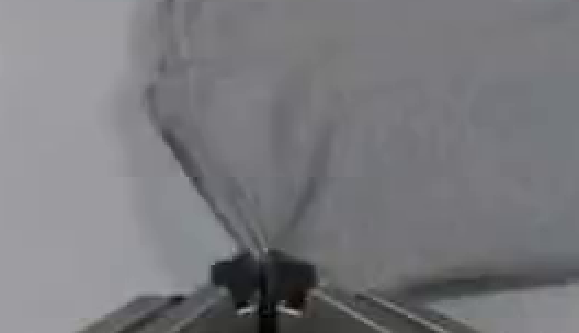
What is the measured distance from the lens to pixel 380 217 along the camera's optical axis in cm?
26.7

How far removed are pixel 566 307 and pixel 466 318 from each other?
36 mm

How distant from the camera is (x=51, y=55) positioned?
0.317 metres

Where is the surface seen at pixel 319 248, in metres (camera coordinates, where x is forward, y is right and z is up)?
(0.248, 0.009, -0.027)

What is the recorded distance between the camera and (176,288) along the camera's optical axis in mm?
227

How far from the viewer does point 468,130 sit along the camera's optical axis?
31.9 centimetres

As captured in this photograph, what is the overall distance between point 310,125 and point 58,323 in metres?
0.136

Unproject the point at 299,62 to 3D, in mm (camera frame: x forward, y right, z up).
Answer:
(342, 4, 50)

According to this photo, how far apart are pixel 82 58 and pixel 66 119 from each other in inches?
1.91

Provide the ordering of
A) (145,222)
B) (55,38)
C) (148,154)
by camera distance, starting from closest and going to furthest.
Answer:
(145,222)
(148,154)
(55,38)

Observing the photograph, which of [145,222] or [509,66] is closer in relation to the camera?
[145,222]

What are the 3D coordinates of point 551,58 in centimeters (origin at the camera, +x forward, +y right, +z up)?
(38.3, 13.4, 5.7)

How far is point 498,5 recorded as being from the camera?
42.5 cm

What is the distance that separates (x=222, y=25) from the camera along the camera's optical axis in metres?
0.360

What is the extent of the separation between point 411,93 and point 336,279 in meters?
0.132

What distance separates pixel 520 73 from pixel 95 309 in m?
0.245

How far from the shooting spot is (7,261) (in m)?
0.222

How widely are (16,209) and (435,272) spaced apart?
0.463 feet

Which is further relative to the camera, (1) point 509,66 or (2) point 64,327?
(1) point 509,66

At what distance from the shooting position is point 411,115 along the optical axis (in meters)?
0.321

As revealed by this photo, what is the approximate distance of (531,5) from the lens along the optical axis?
1.415ft

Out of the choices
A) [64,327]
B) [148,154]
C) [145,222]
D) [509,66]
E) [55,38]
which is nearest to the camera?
[64,327]

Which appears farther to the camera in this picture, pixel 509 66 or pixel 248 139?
pixel 509 66
